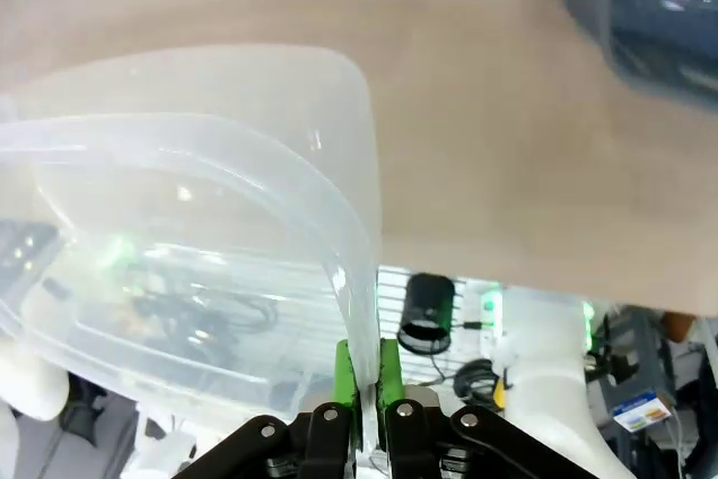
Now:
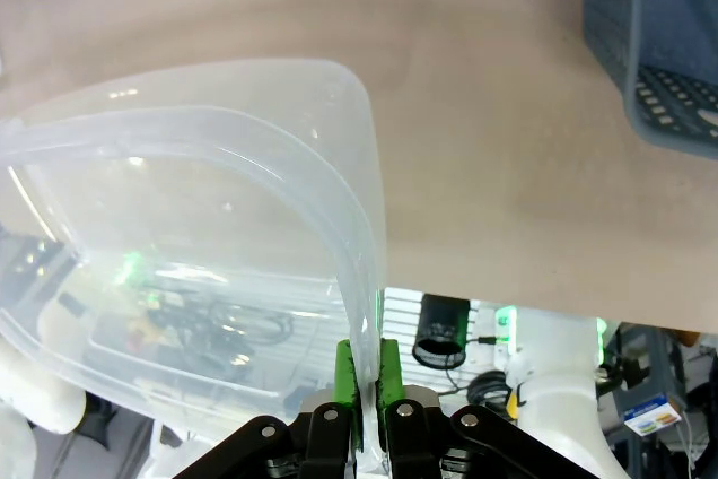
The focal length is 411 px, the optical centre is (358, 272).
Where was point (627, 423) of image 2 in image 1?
[616, 418]
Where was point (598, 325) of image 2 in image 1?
[586, 311]
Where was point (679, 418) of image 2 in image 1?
[668, 414]
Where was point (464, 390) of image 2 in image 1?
[450, 379]
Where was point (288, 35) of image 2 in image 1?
[272, 8]
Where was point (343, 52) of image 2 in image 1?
[326, 24]
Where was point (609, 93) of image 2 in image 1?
[591, 64]
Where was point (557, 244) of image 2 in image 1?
[541, 220]
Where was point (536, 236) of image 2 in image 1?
[520, 211]
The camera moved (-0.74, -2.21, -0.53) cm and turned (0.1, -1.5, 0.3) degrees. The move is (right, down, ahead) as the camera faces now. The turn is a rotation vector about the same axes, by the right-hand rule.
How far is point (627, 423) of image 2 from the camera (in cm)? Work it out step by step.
Same point in image 1: (616, 418)
Lens distortion: too large to triangulate
Depth ≈ 123.1 cm
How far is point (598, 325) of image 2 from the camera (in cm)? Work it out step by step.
Same point in image 1: (586, 311)
Lens distortion: too large to triangulate
Depth ≈ 51.9 cm
